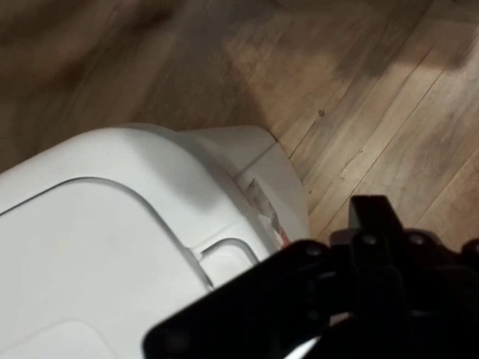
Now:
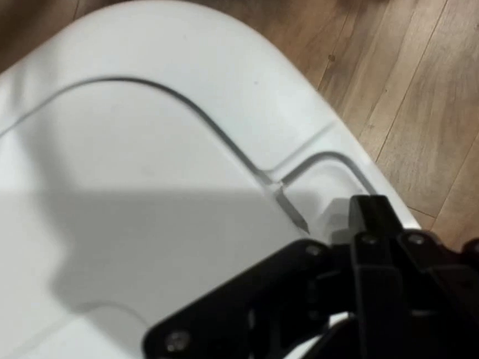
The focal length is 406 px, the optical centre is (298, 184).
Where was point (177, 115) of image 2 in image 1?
[164, 242]
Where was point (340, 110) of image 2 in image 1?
[319, 159]
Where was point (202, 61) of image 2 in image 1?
[188, 212]
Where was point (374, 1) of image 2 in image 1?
[368, 75]
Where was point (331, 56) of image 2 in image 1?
[321, 111]
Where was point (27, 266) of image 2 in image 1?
[48, 312]
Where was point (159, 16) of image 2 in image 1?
[166, 180]
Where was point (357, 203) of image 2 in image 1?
on the gripper
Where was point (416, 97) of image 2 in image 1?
[386, 163]
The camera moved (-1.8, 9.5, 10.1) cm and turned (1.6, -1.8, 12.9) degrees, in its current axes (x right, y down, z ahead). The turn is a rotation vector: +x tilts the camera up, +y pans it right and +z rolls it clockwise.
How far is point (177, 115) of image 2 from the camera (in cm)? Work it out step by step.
Match in image 1: (164, 242)
Lens distortion: small
Corrected for the turn = (164, 242) rotated by (-1.6, 1.8, -12.9) degrees = (195, 280)
Disparity in y = 280 - 115 = 165 px
Pixels from centre = 280 - 184 = 96 px
Depth = (focal length × move down - pixels from centre × move ahead) / disparity = (406 × 9.5 - 96 × 10.1) / 165 = (3857 - 969.6) / 165 = 2887.4 / 165 = 17.5 cm
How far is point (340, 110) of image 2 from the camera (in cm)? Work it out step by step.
Match in image 1: (319, 159)
Lens distortion: small
Corrected for the turn = (319, 159) rotated by (-1.6, 1.8, -12.9) degrees = (327, 165)
Disparity in y = 165 - 110 = 55 px
Pixels from centre = 165 - 184 = -19 px
Depth = (focal length × move down - pixels from centre × move ahead) / disparity = (406 × 9.5 - (-19) × 10.1) / 55 = (3857 - (-191.9)) / 55 = 4048.9 / 55 = 73.6 cm
